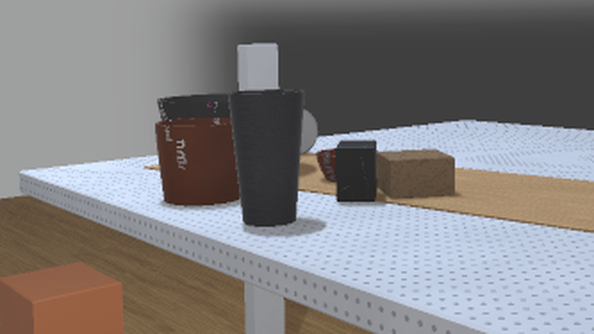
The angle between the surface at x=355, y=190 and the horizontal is 90 degrees.
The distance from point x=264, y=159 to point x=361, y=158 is 0.122 m.
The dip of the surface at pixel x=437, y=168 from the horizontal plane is 89 degrees.
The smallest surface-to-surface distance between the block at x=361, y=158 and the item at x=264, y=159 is 0.057 m.
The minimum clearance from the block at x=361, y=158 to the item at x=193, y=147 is 0.094 m.
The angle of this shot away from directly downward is 81 degrees.
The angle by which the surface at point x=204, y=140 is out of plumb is 4 degrees.
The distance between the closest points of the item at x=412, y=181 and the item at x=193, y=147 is 0.135 m.
